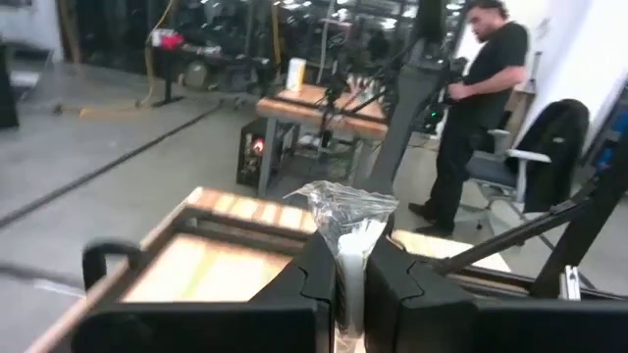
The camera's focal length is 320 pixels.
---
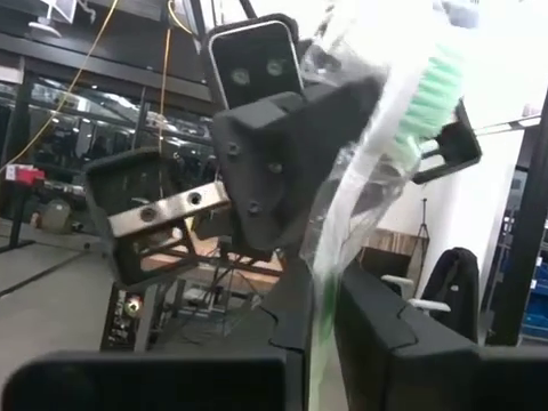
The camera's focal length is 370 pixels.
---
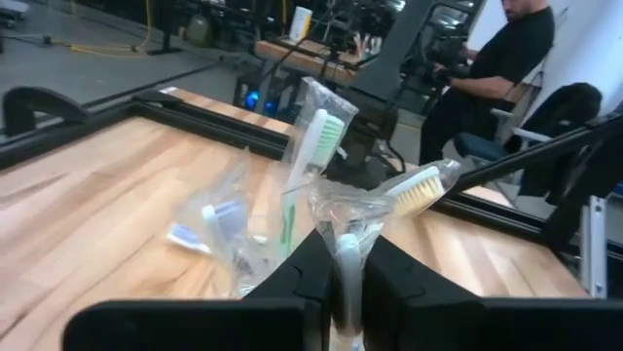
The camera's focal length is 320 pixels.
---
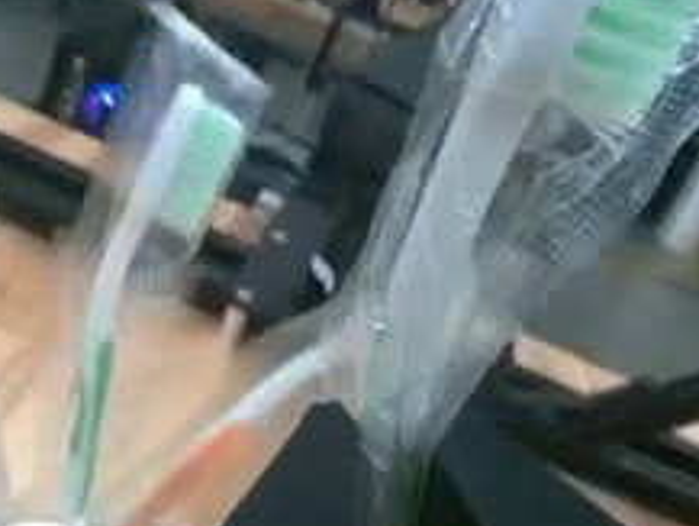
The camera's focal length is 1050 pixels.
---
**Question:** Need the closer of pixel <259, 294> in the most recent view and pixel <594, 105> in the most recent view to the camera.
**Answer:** Pixel <594, 105> in the most recent view is closer to the camera.

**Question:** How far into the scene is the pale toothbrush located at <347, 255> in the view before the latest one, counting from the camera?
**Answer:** It's about 0.3 ft away.

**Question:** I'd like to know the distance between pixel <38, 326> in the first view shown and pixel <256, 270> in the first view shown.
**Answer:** Roughly 4.2 ft.

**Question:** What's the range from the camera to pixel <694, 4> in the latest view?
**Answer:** Its depth is about 0.3 ft.

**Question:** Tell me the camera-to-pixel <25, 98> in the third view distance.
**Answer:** Depth: 1.3 ft.

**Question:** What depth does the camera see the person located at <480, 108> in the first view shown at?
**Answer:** It's 6.4 ft away.

